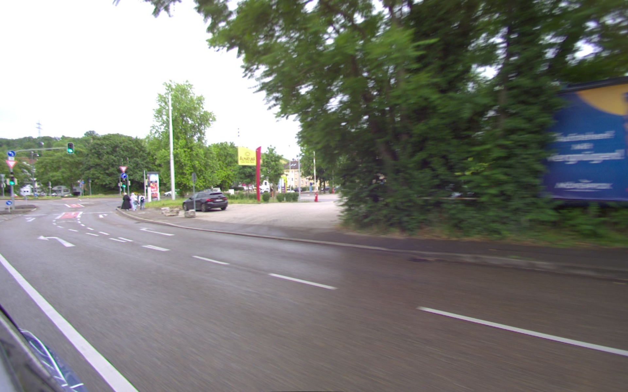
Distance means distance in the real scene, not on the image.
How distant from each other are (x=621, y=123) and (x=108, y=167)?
271ft

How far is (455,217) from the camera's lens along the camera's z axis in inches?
352

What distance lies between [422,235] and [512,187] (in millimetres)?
2453

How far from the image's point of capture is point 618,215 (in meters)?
7.61

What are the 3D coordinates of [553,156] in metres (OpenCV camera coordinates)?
(6.06, -0.93, 8.09)

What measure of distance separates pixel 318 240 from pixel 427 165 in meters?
3.88

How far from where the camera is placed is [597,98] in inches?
294

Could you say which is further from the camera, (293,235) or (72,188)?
(72,188)

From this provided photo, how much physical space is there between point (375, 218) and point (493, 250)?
3.82 meters

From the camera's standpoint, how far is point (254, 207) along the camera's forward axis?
24.1 metres

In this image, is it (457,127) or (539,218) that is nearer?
(539,218)

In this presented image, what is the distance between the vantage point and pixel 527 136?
771 centimetres

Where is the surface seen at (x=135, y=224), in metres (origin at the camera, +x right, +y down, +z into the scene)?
(-8.91, 1.50, 16.75)

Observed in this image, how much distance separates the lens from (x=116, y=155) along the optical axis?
2912 inches

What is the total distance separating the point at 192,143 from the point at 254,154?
18.1 meters

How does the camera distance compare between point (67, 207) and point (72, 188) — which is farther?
point (72, 188)

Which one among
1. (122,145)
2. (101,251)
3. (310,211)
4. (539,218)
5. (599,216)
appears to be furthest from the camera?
(122,145)

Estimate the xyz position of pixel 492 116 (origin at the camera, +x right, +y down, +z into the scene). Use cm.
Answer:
(524, -219, 935)

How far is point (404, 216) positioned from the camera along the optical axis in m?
9.26

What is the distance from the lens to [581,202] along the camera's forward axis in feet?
25.5

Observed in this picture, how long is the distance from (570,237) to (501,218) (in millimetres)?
1439

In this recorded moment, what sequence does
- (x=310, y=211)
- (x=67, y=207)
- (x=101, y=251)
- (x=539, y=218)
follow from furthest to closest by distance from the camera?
(x=67, y=207)
(x=310, y=211)
(x=101, y=251)
(x=539, y=218)

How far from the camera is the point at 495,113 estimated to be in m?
9.00
